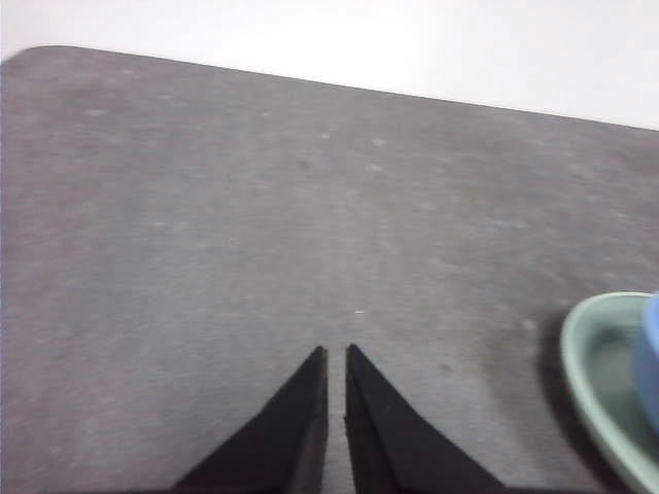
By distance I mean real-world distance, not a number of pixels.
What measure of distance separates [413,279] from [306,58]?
1.469ft

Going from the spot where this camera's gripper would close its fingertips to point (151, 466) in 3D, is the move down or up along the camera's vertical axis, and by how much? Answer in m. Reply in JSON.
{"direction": "down", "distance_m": 0.066}

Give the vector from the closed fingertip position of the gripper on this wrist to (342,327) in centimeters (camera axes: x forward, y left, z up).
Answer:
(16.8, -0.2, -2.0)

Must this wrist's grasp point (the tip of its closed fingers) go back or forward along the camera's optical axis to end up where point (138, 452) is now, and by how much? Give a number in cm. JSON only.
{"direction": "forward", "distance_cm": 8.5}

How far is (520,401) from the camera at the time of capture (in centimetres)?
26.8

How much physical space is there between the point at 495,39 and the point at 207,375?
0.643m

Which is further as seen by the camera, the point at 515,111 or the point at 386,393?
the point at 515,111

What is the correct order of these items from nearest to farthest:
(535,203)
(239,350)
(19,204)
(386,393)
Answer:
(386,393), (239,350), (19,204), (535,203)

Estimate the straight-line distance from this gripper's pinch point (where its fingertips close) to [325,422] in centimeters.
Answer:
1.6

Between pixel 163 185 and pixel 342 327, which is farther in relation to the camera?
pixel 163 185

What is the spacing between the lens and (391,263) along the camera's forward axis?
355 millimetres

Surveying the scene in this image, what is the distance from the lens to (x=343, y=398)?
249 millimetres

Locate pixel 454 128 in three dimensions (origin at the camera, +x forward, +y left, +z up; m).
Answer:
(0.626, -0.156, 0.160)

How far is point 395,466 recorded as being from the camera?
7.1cm

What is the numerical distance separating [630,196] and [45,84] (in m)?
0.665

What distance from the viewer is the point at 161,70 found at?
60.9 cm

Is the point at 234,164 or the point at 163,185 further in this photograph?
the point at 234,164

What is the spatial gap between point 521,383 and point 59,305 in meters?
0.272

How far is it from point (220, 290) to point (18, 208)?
163 mm

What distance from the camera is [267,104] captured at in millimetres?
578

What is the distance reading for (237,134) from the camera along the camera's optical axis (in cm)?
49.3

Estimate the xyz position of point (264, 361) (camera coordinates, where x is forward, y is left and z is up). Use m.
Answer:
(0.260, 0.041, -0.064)

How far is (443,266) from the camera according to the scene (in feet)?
1.195

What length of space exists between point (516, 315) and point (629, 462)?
114 mm

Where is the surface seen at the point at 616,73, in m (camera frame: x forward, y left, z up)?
(0.737, -0.437, 0.274)

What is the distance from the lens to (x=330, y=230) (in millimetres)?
378

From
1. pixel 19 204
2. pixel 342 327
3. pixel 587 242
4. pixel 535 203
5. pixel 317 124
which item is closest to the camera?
pixel 342 327
